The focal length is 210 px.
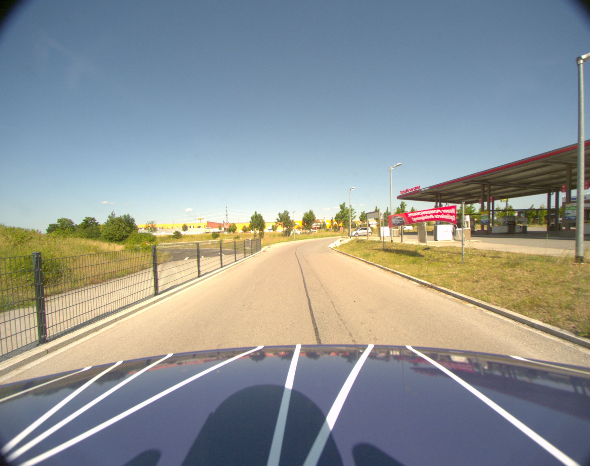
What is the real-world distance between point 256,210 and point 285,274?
97.6 ft

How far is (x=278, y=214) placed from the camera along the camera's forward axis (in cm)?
4738

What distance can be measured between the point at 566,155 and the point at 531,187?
11297mm

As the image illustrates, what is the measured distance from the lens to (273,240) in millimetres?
34484

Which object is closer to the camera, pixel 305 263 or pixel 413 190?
pixel 305 263

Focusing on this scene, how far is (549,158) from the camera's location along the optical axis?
15190 mm

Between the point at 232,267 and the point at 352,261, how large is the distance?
22.2 ft

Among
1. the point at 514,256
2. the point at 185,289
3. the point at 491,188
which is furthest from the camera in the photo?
the point at 491,188

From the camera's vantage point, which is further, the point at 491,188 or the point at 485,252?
the point at 491,188

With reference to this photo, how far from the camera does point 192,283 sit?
25.2 ft

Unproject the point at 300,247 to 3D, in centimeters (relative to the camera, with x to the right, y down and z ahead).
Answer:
(70, 172, 2585)

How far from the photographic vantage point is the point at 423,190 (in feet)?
94.4

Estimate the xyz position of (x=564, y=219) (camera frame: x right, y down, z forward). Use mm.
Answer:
(21288, -1063, 16517)

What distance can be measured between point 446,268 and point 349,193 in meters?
15.3

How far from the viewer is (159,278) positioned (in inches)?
410

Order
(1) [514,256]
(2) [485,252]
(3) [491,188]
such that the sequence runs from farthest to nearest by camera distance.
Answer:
(3) [491,188], (2) [485,252], (1) [514,256]

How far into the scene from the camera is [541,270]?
214 inches

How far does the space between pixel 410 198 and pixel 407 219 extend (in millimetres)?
28492

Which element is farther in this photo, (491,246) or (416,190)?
(416,190)

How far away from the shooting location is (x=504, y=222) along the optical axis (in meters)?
23.3

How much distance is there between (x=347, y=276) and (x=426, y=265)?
126 inches

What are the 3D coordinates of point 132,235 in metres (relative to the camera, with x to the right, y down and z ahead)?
(-59.19, 1.10, 79.40)

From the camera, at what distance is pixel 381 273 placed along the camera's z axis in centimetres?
853
